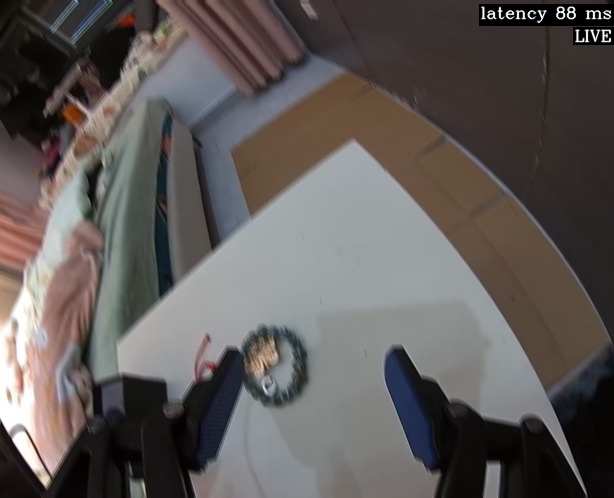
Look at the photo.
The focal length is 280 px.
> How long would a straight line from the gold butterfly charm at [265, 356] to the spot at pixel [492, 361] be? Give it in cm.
17.0
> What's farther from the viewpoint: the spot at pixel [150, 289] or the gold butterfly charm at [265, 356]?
spot at pixel [150, 289]
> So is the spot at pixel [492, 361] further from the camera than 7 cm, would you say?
Yes
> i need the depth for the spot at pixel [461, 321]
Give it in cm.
15.6
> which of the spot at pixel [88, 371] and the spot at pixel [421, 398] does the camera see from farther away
spot at pixel [88, 371]
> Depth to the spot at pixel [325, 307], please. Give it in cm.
21.2
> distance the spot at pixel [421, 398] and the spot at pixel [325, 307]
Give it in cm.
14.0
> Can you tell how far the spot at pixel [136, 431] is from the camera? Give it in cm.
6.1
